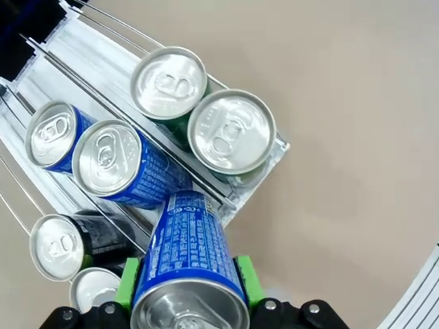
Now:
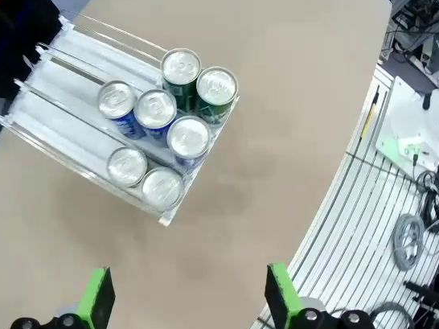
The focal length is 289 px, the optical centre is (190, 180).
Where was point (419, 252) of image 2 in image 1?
out of view
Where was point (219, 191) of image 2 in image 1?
hidden
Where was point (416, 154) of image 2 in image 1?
out of view
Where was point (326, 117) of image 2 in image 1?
[419, 192]
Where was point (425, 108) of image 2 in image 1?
out of view
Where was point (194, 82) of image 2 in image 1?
[186, 117]
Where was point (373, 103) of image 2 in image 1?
out of view
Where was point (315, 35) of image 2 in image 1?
[416, 60]
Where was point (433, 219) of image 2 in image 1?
out of view
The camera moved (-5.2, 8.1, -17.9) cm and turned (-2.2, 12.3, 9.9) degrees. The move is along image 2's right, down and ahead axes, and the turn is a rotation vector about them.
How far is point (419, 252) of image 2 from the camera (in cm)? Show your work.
Match in image 1: out of view, so can't triangulate
Depth by eye: about 58.7 cm
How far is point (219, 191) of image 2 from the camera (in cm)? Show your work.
Match in image 1: hidden, so can't triangulate
Depth by eye: about 48.2 cm
